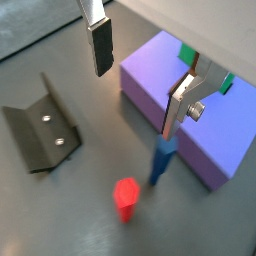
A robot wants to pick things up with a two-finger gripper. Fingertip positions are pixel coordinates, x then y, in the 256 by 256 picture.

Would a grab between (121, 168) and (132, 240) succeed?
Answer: Yes

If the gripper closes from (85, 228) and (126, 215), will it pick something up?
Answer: No

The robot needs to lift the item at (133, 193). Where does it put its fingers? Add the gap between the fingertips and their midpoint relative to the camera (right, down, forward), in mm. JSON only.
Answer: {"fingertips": [[108, 198], [145, 205]], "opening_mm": 43, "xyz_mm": [2, 64, 180]}

